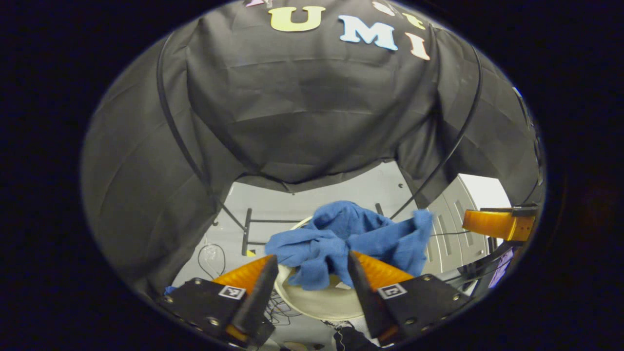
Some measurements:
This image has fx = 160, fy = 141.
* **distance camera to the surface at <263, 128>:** 808 mm
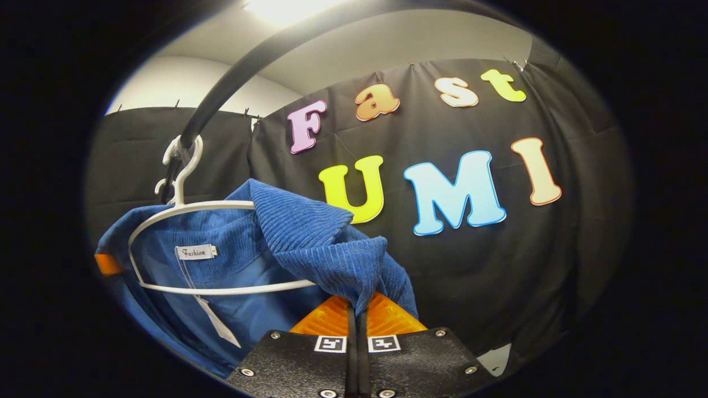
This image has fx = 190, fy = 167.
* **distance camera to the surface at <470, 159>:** 578 mm
